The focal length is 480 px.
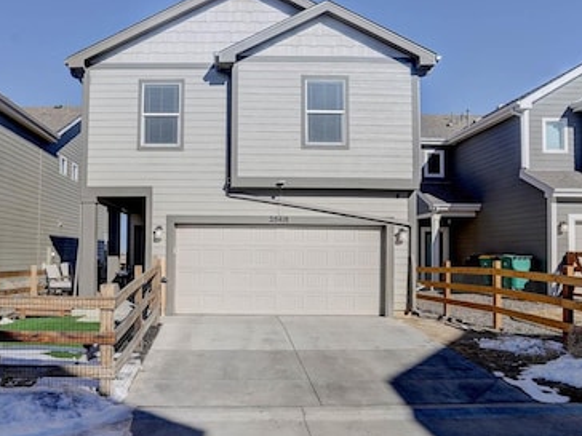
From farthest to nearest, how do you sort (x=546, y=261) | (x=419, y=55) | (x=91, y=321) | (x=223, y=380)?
(x=546, y=261) > (x=419, y=55) > (x=91, y=321) > (x=223, y=380)

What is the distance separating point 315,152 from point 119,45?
16.6 ft

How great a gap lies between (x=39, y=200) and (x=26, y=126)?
2412mm

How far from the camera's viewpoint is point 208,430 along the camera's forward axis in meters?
4.38

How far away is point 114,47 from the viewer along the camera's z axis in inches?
419

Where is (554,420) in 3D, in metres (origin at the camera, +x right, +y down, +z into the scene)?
(2.54, 2.01, 5.08)

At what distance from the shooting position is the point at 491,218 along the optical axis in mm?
17386

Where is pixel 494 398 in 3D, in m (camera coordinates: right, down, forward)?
(2.21, 2.01, 5.62)

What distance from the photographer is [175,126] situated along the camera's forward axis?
1075 centimetres

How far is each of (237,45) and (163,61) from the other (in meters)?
1.73

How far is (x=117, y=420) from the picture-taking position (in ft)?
14.5

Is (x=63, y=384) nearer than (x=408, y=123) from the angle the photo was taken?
Yes

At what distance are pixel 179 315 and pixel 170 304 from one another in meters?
0.32

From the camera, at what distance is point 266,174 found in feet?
35.2

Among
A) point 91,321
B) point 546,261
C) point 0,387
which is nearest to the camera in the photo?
point 0,387

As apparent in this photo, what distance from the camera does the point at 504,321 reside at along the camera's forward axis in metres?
10.6

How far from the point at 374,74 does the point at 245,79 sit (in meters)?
2.87

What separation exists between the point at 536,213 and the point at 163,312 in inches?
433

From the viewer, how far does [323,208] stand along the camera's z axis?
11.0 m

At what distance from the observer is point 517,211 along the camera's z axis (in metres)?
15.9

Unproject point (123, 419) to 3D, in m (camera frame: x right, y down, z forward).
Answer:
(-1.66, 2.00, 4.48)

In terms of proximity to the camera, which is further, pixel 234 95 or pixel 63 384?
pixel 234 95

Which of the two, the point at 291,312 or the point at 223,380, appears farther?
the point at 291,312
